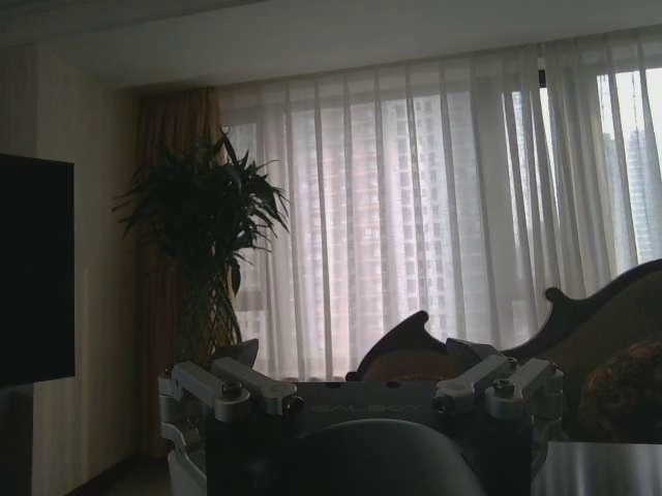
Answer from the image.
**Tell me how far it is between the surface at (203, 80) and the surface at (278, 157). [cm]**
61.5 centimetres

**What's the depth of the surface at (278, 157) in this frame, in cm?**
253.3 centimetres

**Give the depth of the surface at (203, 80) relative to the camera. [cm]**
236.6 centimetres

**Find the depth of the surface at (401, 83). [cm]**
242.8 centimetres

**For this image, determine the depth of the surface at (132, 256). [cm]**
244.6 centimetres

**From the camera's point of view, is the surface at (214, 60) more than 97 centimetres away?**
yes

